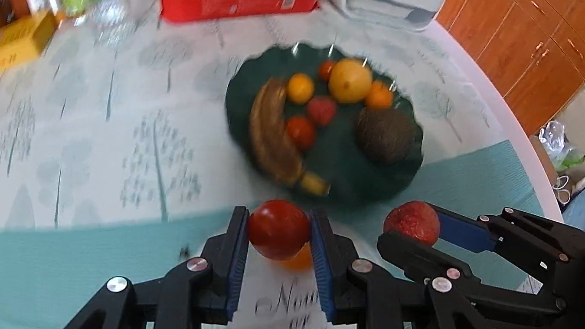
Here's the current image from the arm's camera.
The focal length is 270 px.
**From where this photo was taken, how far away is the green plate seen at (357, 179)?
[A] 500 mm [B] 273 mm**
B

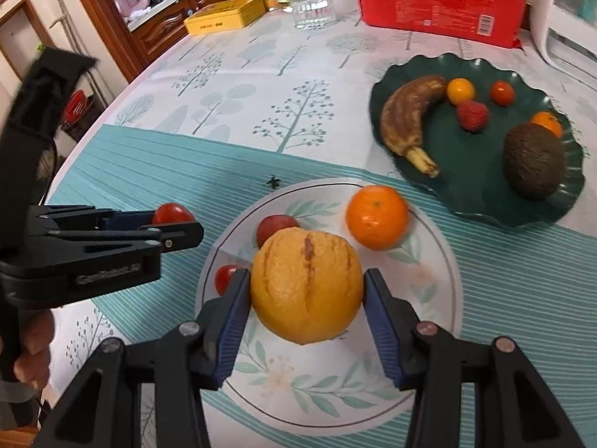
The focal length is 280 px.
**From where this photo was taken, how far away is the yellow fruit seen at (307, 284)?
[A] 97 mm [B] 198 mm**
A

